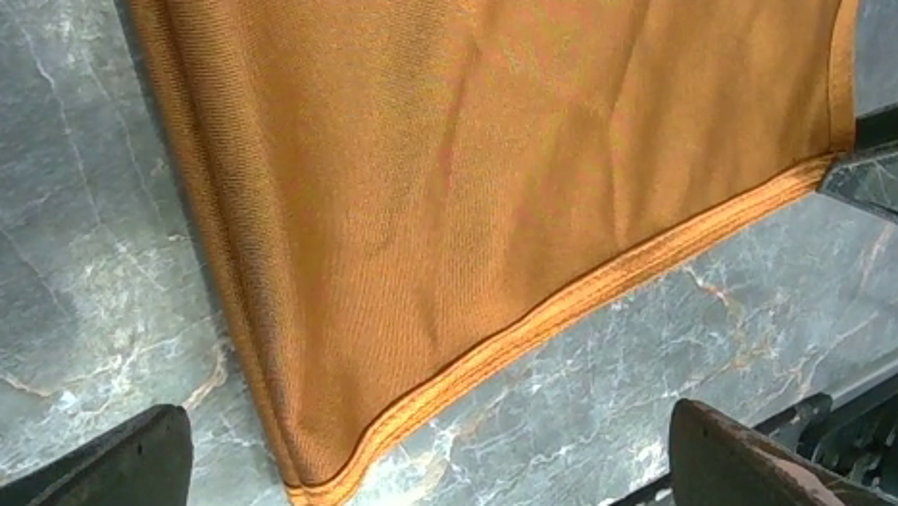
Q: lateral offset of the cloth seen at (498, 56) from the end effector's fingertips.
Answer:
Right: 18 mm
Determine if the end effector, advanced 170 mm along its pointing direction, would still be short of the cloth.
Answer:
No
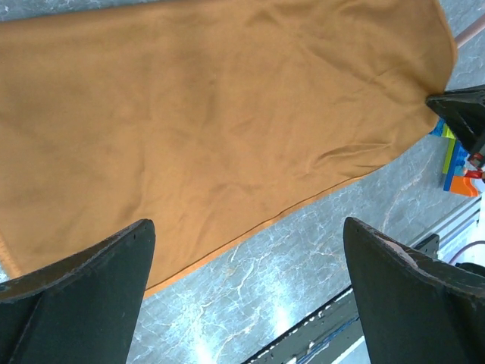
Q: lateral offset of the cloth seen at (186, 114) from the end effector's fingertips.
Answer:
Left: 55 mm
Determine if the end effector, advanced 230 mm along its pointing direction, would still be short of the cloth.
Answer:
No
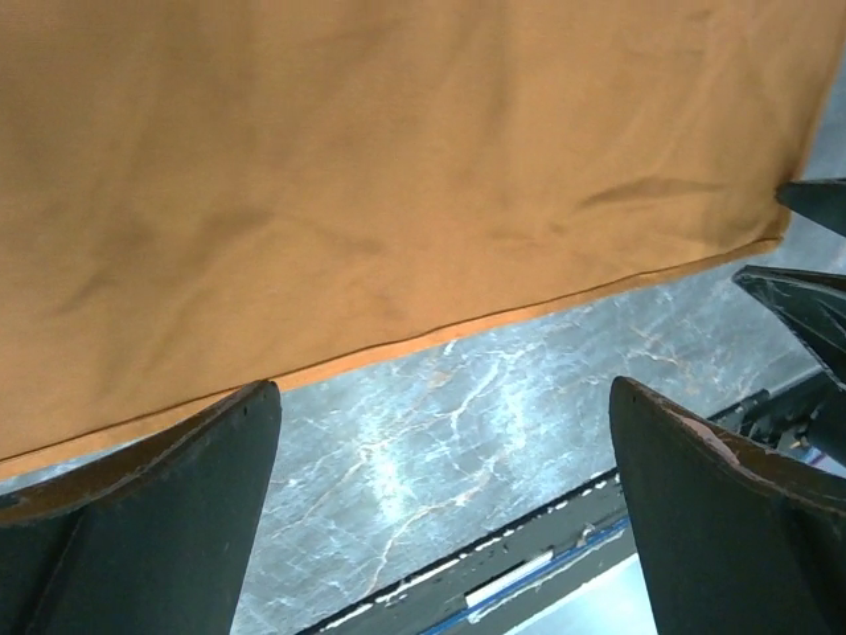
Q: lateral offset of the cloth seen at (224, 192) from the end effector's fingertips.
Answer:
Left: 67 mm
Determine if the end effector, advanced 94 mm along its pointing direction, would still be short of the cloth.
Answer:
No
